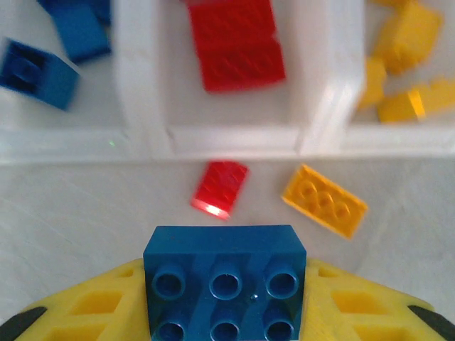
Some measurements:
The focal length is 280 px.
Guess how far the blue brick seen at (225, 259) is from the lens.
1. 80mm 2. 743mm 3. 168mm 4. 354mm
1
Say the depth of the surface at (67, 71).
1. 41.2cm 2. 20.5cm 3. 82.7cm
2
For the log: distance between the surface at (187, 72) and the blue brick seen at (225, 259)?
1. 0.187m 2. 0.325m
1
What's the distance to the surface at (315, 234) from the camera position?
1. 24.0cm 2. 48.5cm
1
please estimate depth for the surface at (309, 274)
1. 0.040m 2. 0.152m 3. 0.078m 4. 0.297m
3
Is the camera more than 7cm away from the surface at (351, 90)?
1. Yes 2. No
1
